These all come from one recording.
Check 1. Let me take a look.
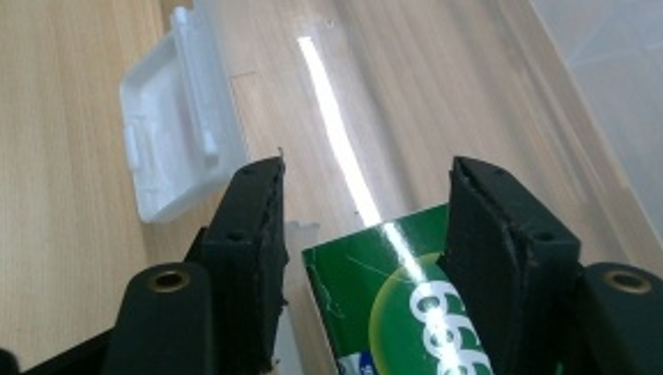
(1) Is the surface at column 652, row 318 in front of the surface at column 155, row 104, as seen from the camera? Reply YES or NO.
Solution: YES
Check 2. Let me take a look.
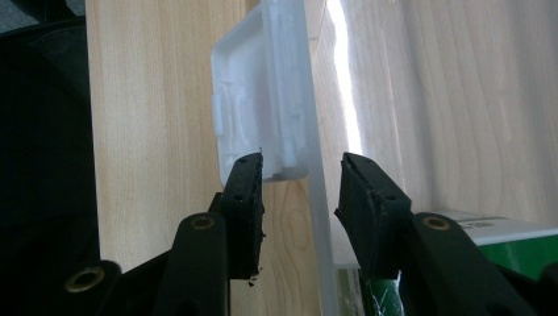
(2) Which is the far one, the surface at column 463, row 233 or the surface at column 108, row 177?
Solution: surface at column 108, row 177
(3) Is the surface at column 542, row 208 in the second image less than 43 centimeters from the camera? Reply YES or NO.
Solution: YES
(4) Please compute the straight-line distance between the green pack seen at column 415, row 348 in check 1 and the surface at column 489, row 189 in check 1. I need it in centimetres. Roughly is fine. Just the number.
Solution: 9
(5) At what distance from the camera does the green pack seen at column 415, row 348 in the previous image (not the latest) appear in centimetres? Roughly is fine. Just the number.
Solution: 16
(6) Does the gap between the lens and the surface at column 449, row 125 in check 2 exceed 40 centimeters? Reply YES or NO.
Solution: NO
